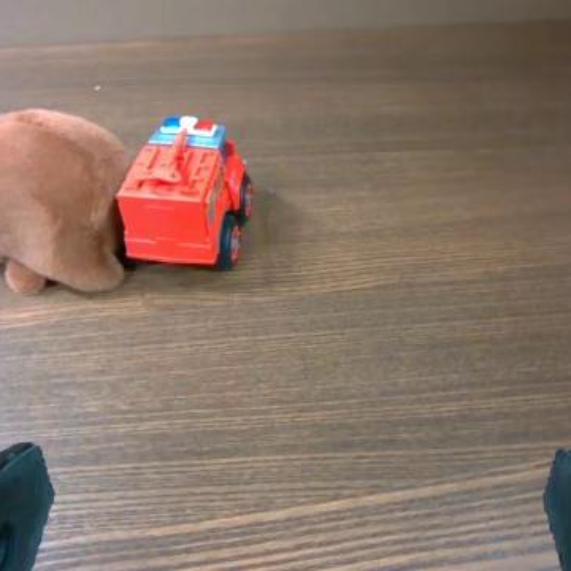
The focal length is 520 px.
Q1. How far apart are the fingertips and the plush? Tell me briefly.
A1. Distance from the fingertips to the plush: 22.8 cm.

